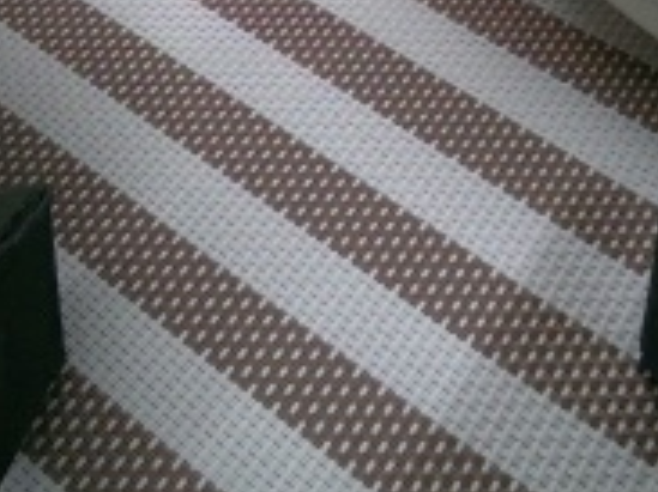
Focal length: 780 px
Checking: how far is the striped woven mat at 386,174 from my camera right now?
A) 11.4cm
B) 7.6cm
A
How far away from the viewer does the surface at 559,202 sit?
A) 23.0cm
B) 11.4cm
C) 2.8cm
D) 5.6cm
B
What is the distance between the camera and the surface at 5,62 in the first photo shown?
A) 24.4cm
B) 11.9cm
B
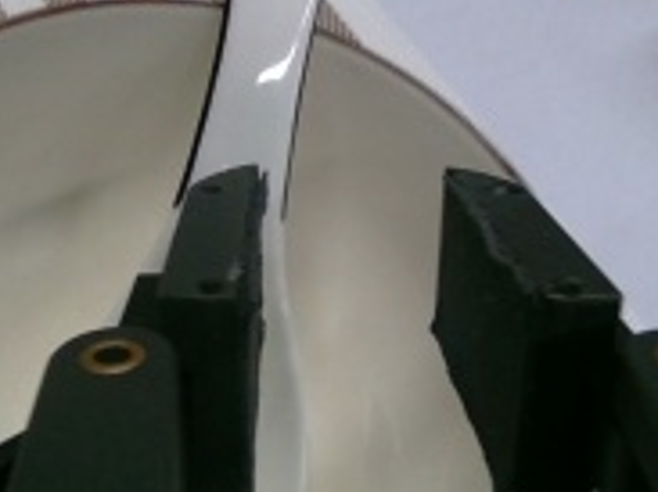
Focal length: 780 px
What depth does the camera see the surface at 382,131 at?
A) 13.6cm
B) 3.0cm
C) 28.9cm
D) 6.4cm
A
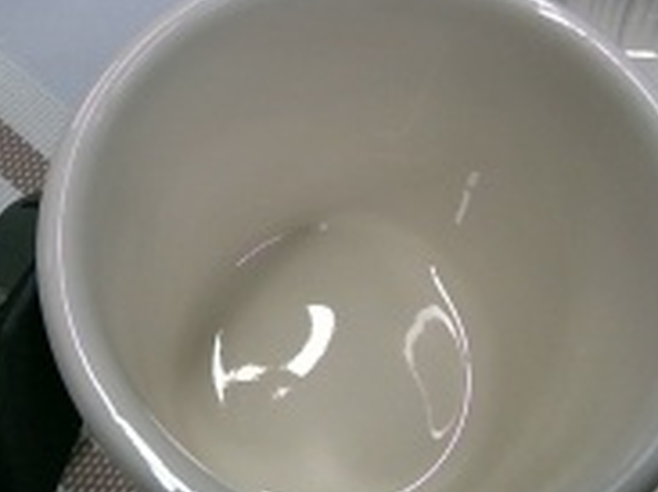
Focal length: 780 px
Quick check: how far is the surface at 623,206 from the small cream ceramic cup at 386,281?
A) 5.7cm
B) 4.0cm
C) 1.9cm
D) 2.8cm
B
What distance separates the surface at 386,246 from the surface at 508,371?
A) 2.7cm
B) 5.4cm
A
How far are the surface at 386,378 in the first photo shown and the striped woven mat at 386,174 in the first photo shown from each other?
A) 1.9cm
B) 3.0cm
B
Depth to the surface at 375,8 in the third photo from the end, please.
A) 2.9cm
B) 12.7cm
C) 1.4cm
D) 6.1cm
B
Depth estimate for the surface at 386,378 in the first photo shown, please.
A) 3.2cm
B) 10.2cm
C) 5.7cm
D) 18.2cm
B
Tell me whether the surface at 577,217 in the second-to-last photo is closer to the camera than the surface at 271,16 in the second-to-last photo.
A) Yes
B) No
B
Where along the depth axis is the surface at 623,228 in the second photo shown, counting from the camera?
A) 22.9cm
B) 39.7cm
A
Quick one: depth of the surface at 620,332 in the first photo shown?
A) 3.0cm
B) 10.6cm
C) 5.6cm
B
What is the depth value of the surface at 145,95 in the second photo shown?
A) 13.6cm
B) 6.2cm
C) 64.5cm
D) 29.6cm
A
